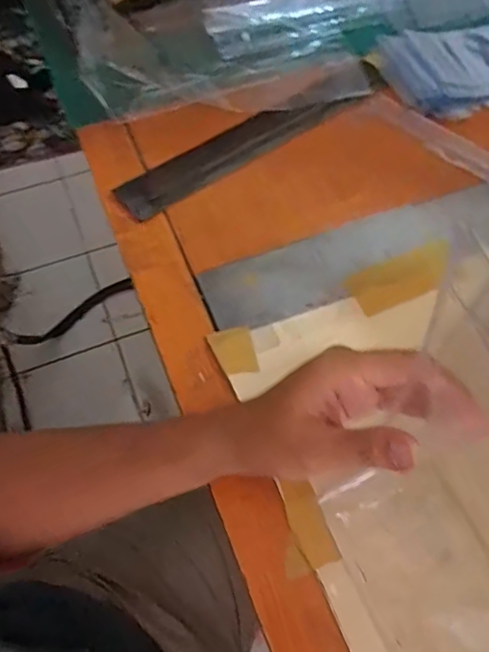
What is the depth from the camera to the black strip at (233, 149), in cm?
52.7
